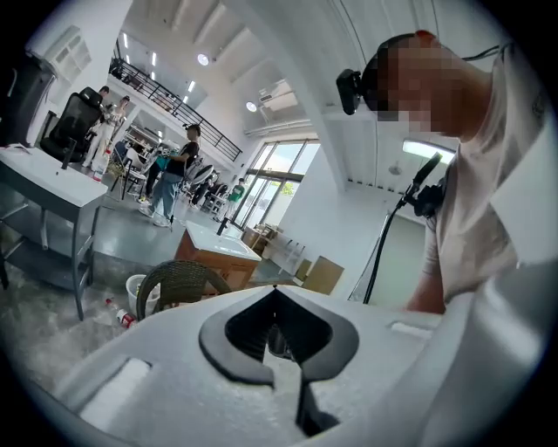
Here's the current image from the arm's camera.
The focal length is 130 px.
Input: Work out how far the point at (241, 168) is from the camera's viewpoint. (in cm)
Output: 690.8 centimeters
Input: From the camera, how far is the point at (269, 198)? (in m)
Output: 5.180 meters
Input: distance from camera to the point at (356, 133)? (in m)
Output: 1.705 meters
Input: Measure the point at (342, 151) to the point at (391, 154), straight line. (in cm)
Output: 92.3 centimeters
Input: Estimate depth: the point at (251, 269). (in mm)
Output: 1159 millimeters
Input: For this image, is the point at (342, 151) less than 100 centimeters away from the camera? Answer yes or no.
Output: No
